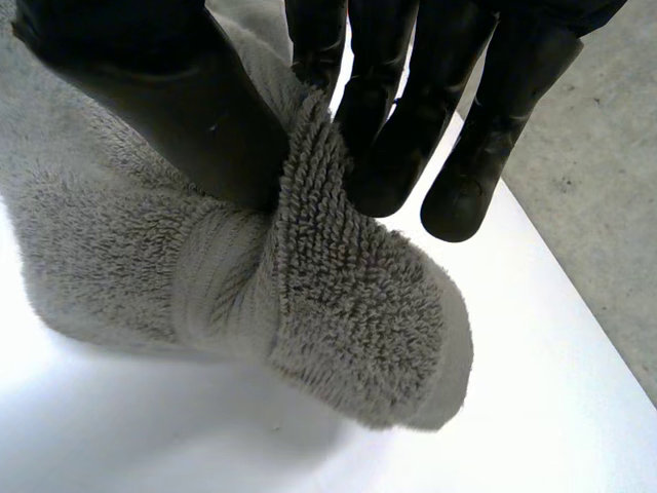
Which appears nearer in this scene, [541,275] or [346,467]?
[346,467]

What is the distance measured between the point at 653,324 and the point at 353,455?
52.8 cm

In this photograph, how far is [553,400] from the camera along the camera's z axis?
0.452 metres

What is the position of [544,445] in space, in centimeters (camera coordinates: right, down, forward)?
(22.1, 20.3, 40.3)

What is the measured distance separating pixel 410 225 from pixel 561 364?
0.260m

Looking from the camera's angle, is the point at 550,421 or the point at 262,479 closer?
the point at 262,479

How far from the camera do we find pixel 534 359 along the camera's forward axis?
18.54 inches

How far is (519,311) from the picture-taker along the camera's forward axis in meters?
0.505

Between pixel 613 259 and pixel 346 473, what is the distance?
53.0 cm

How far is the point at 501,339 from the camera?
1.491 ft

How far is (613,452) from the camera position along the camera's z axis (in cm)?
46.5

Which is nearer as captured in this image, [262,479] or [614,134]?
[262,479]

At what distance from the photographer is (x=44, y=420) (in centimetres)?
20.7

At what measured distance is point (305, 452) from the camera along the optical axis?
0.265 m

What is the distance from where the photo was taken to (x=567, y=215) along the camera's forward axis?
2.026 feet

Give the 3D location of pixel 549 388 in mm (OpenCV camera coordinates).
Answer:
(257, 167, 459)

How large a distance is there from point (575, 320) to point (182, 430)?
56.1cm

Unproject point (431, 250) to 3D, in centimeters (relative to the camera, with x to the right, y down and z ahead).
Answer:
(12.4, 0.8, 47.0)

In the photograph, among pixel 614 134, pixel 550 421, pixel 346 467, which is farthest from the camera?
pixel 614 134

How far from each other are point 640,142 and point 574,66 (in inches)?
5.52

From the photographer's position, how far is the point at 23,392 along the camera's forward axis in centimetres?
20.7

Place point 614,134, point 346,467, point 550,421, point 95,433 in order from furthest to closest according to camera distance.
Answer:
point 614,134
point 550,421
point 346,467
point 95,433

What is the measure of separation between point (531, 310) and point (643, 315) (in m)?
0.193
